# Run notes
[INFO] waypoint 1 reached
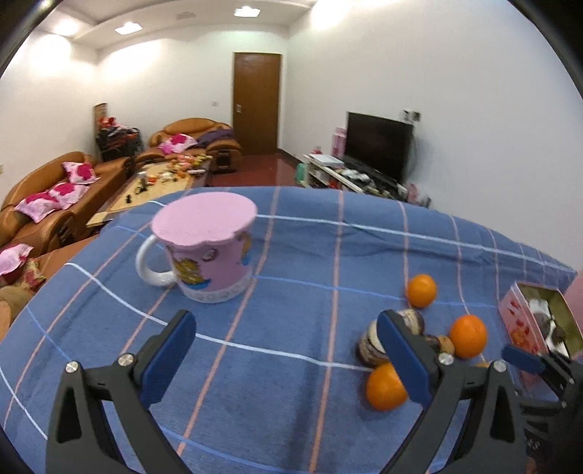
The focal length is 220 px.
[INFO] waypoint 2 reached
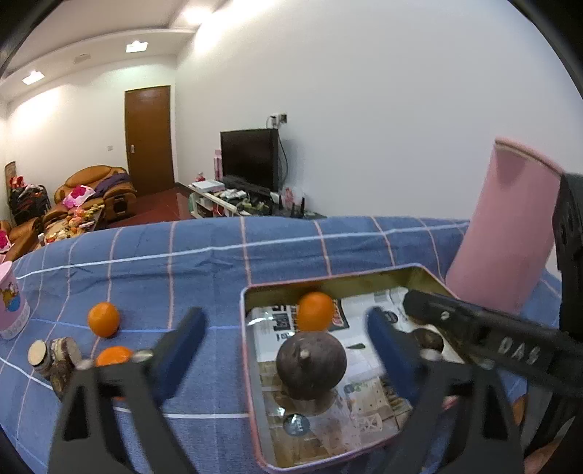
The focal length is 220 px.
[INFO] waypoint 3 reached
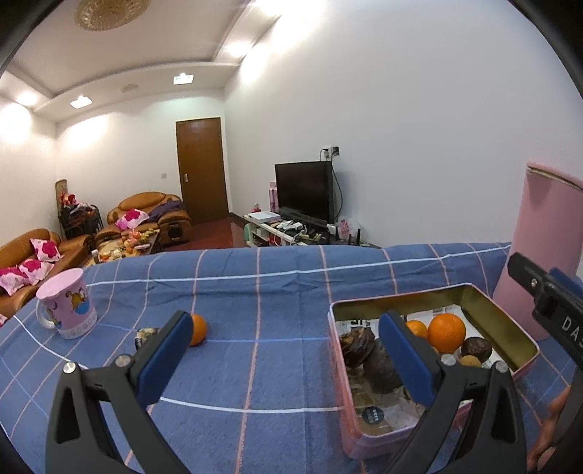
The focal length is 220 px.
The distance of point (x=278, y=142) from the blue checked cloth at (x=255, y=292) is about 2.30 m.
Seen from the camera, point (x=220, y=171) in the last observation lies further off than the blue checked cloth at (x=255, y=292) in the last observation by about 3.88 m.
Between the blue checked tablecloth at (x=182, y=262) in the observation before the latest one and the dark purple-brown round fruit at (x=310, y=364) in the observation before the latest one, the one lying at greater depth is the blue checked tablecloth.
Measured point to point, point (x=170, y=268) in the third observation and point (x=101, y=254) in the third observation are 1.85 m apart.
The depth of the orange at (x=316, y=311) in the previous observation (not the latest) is 0.19 m.
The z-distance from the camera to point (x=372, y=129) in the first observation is 1.51 m.
